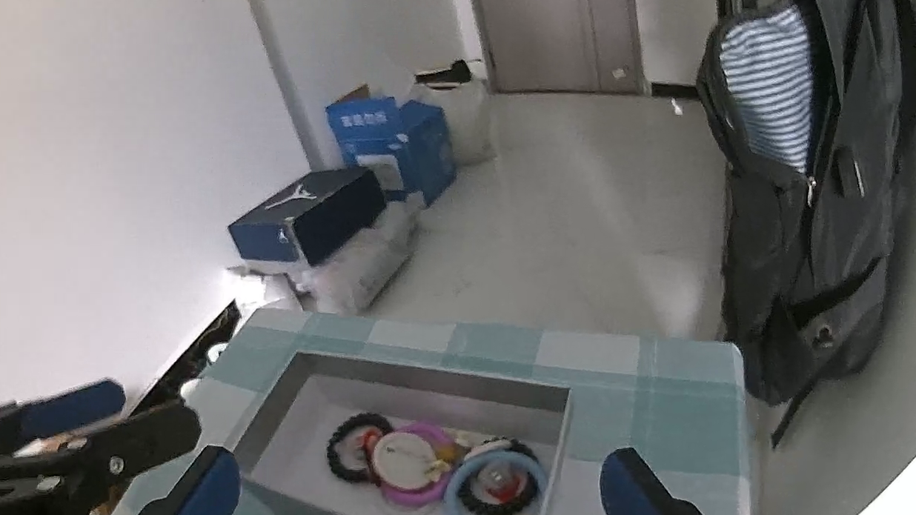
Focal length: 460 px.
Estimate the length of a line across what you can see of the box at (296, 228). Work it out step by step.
True span ≈ 40.0 cm
Opposite edges: (248, 260), (375, 178)
Apparent span = √((375 - 248)² + (260 - 178)²) = 151 px
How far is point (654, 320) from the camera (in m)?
0.879
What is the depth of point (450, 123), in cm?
145.9
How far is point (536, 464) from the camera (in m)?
0.249
